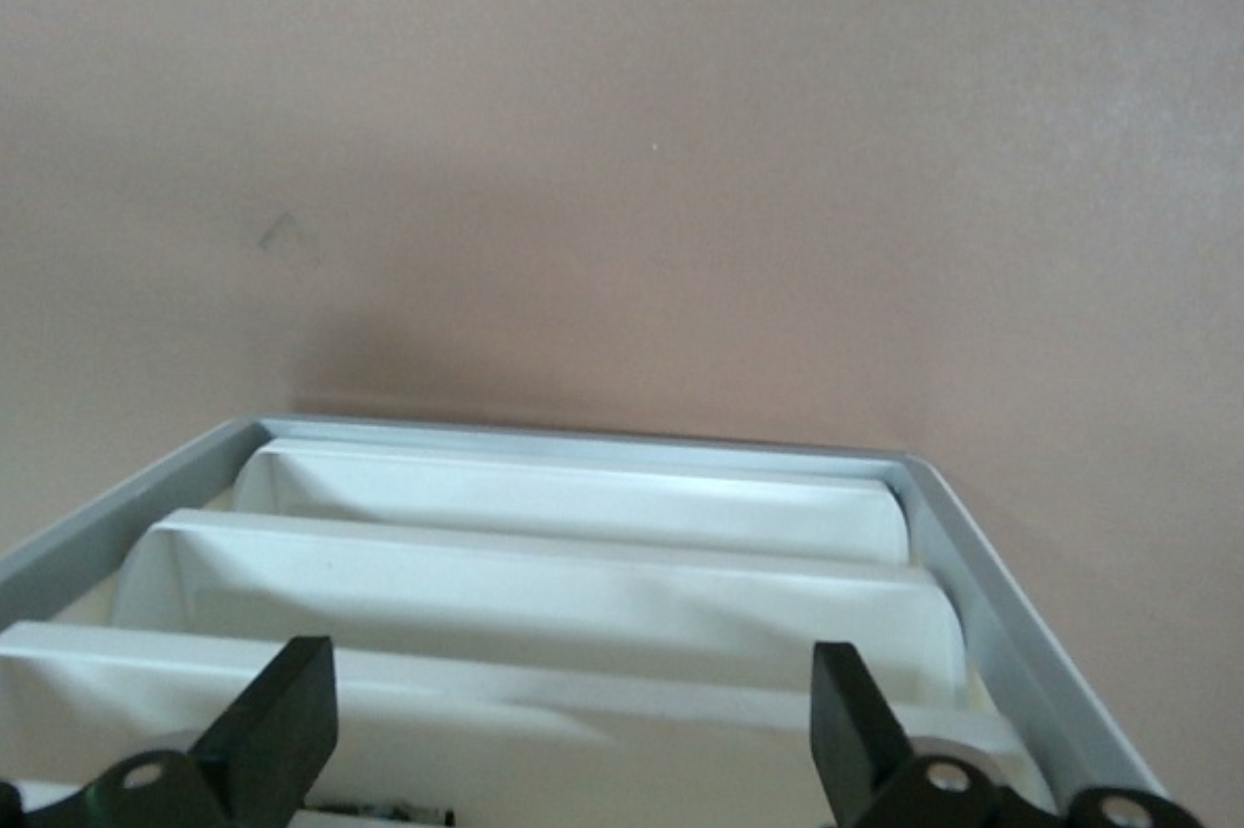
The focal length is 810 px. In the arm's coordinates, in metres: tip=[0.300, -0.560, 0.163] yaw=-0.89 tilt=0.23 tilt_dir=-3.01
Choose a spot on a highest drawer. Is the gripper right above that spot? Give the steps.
Highest drawer: pixel (579, 758)
Spot straight below the gripper: (650, 418)
Error right in the picture ≈ -0.003 m
Error up in the picture ≈ -0.031 m
Picture right, in the arm's axes = (cos(yaw), sin(yaw)) = (cos(-0.89), sin(-0.89)) = (0.629, -0.777)
Picture up, in the arm's axes = (-sin(yaw), cos(yaw)) = (0.777, 0.629)
Move = error right · picture right + error up · picture up = -0.003 · (0.629, -0.777) + (-0.031) · (0.777, 0.629) = (-0.026, -0.017) m
New position = tip + move = (0.300, -0.560) + (-0.026, -0.017) = (0.274, -0.577) m
Distance to move = √((-0.026)² + (-0.017)²) = 0.031 m
Lined up (within 0.02 m)? 0.031 ≥ 0.02, so no
